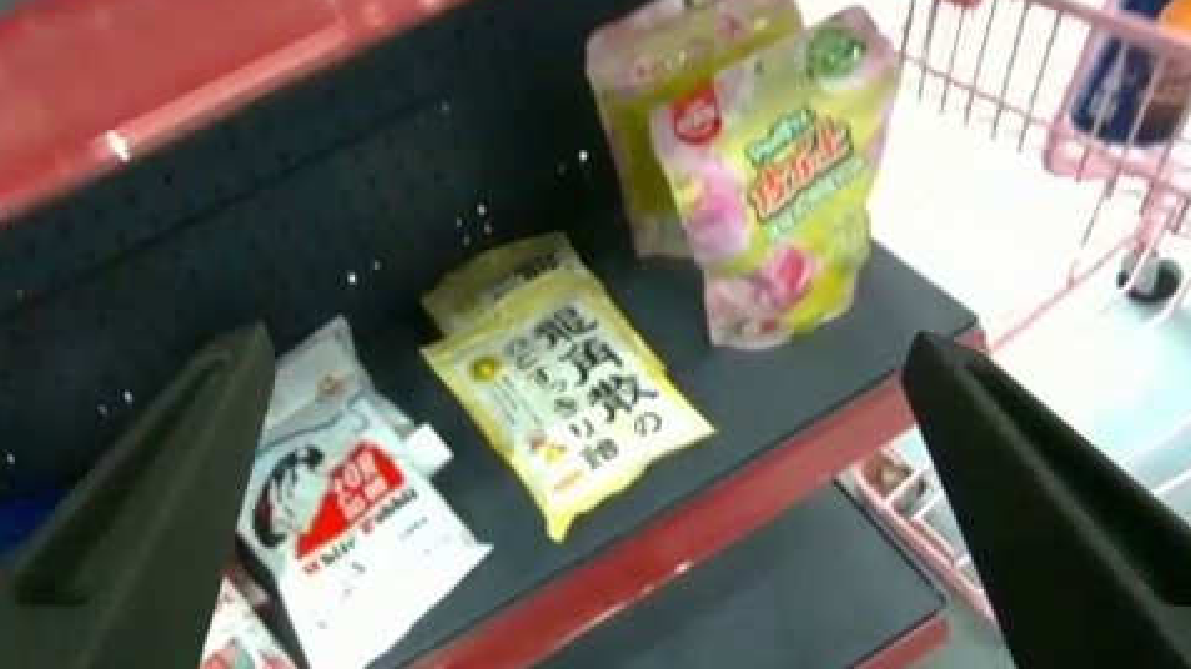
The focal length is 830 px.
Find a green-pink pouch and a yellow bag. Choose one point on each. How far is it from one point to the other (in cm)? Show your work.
Green-pink pouch: at (760, 133), depth ~ 51.1 cm
Yellow bag: at (573, 405), depth ~ 57.8 cm
Offset across the image ~ 20.3 cm
Depth offset = 57.8 - 51.1 = 6.7 cm
Straight-line distance = sqrt(offset across the image**2 + depth offset**2) = sqrt(20.3**2 + 6.7**2) = 21.4 cm
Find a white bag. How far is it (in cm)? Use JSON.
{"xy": [348, 505], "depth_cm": 55.0}
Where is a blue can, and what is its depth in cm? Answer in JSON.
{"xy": [1169, 3], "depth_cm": 46.8}
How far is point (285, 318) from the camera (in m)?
0.659
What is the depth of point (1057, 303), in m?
1.136
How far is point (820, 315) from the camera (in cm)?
60.0
